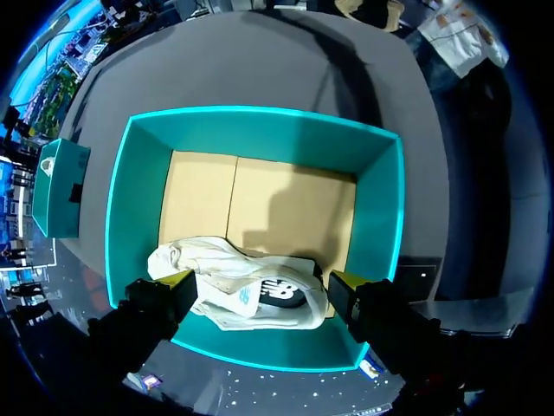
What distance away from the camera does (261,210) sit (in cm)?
30.8

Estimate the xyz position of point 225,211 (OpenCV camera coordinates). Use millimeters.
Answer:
(-77, 8, 310)

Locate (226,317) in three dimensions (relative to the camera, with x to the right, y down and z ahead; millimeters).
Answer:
(-57, 144, 201)

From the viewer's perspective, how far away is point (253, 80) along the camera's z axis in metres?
0.336

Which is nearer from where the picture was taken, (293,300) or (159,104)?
(293,300)

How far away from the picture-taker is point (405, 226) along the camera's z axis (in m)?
0.292

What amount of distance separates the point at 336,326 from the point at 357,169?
10.64 inches

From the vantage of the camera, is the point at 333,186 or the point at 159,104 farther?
the point at 159,104

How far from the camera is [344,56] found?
329 millimetres

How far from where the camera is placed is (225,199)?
0.312m

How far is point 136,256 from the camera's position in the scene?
0.814 ft

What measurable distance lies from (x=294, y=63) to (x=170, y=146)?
13.16 inches

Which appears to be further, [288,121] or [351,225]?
[351,225]

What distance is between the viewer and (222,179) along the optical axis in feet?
1.034

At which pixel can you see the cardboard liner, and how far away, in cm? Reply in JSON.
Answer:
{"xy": [259, 198], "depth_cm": 31.0}

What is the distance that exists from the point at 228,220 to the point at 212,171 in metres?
0.095

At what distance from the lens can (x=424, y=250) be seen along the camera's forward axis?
283mm

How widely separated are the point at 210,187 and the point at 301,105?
0.239 m
